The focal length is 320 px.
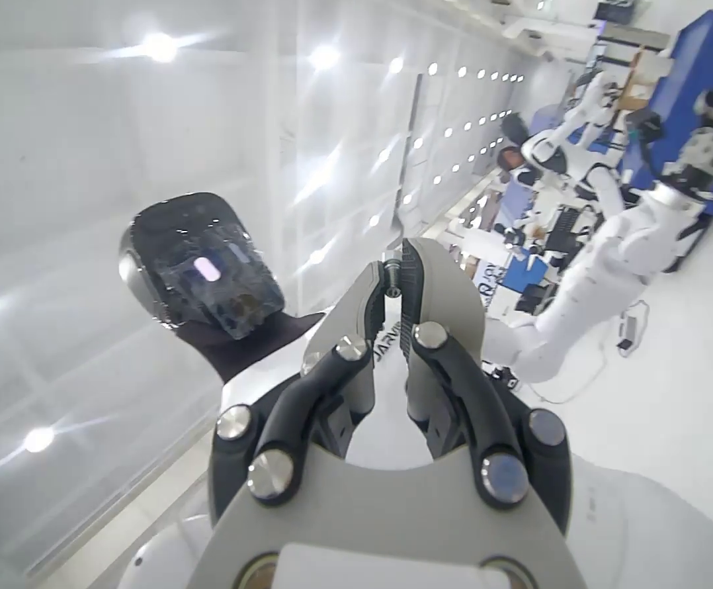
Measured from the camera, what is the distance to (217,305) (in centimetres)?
43.1

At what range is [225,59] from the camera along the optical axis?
305.7 centimetres

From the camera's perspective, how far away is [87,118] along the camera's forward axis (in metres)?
2.542

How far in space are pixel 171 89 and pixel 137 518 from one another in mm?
4621

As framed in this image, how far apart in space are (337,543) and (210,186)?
401.8 centimetres

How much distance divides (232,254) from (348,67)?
4803 mm

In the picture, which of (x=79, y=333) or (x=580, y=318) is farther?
(x=79, y=333)

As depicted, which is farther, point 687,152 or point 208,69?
point 208,69

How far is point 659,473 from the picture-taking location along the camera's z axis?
1.508 metres

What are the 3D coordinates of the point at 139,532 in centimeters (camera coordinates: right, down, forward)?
(-239.5, 263.5, 370.7)

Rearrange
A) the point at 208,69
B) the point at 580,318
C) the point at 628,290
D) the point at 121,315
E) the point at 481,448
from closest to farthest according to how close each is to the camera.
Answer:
the point at 481,448
the point at 628,290
the point at 580,318
the point at 208,69
the point at 121,315

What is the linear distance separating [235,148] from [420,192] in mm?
4164

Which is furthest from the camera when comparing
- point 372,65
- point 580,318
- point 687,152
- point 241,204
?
point 372,65

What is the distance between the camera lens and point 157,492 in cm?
400.8

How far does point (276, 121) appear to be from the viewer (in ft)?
12.245

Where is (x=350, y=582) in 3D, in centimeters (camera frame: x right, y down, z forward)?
(-0.1, 4.3, 4.9)

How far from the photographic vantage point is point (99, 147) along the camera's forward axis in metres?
2.692

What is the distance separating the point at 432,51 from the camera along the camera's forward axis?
521.8 cm

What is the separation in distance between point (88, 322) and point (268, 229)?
7.100 ft

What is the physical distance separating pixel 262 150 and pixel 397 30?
3020 mm

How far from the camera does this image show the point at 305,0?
331.3 cm

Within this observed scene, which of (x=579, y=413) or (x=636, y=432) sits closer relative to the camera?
(x=636, y=432)

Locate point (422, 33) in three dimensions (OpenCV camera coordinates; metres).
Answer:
(1.147, -4.454, 4.832)
